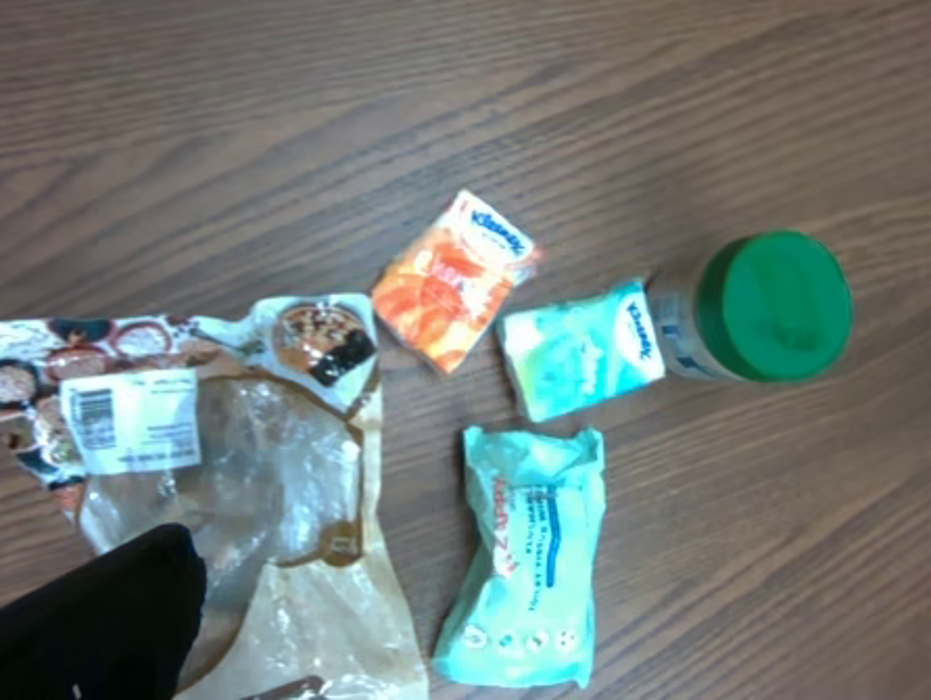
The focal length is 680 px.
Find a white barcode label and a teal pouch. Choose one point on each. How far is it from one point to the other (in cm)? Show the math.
White barcode label: pixel (130, 414), depth ≈ 26.5 cm
Teal pouch: pixel (581, 343), depth ≈ 32.1 cm
Gap in the image plane ≈ 18.3 cm
Depth gap = 32.1 - 26.5 = 5.6 cm
Total distance = sqrt(gap in the image plane^2 + depth gap^2) = sqrt(18.3^2 + 5.6^2) = 19.1 cm
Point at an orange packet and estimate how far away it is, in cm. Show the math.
Pixel: (445, 285)
Opposite edges: (403, 341), (503, 218)
Size in the image = sqrt((503 - 403)^2 + (341 - 218)^2) = 159 px
Real size ≈ 7.3 cm
Distance = focal length * real size / size in the image = 680 * 7.3 / 159 = 31.2 cm
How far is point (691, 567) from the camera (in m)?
0.362
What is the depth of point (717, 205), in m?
0.380
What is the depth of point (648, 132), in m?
0.371
